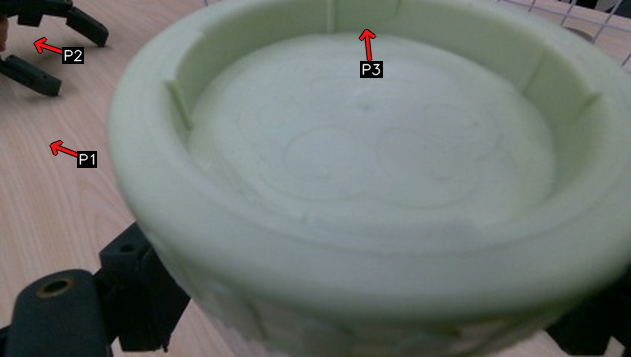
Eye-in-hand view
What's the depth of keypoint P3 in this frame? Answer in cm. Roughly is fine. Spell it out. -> thirteen centimetres
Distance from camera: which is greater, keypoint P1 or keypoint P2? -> keypoint P2
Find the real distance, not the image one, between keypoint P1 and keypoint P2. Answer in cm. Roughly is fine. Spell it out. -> twenty-one centimetres
